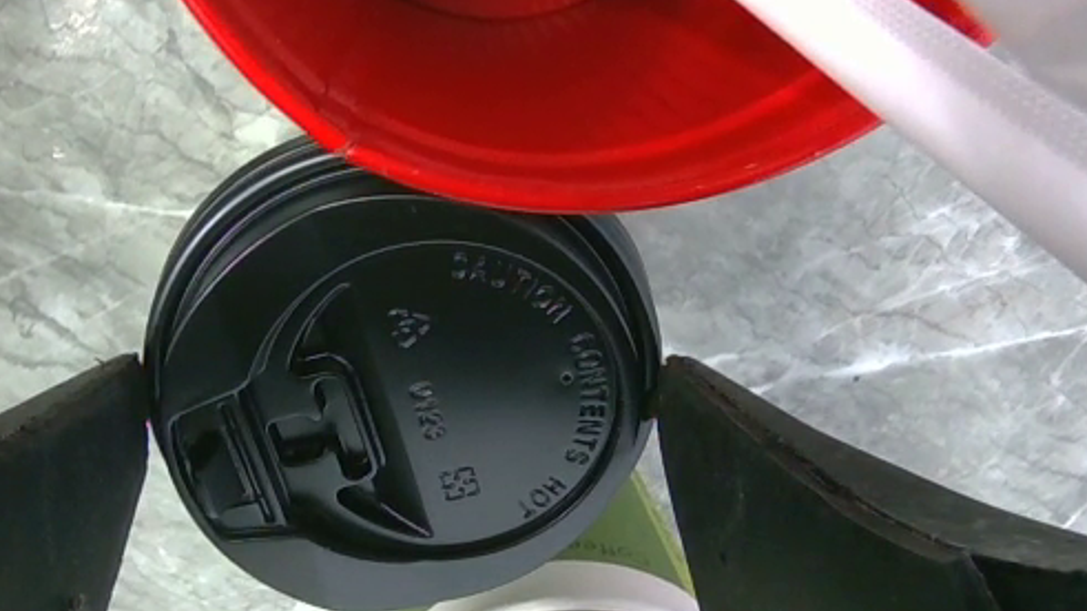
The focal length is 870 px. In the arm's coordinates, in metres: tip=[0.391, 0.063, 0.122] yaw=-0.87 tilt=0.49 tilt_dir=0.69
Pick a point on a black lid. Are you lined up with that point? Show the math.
Black lid: at (404, 377)
Where the gripper would land: (401, 375)
Error right in the picture ≈ 0.001 m
Error up in the picture ≈ 0.006 m
Picture right, in the arm's axes = (cos(yaw), sin(yaw)) = (cos(-0.87), sin(-0.87)) = (0.645, -0.764)
Picture up, in the arm's axes = (-sin(yaw), cos(yaw)) = (0.764, 0.645)
Move = error right × picture right + error up × picture up = 0.001 × (0.645, -0.764) + 0.006 × (0.764, 0.645) = (0.005, 0.003) m
New position = tip + move = (0.391, 0.063) + (0.005, 0.003) = (0.396, 0.066) m
Distance to move = √(0.005² + 0.003²) = 0.006 m
Lined up (within 0.02 m)? 0.006 < 0.02, so yes
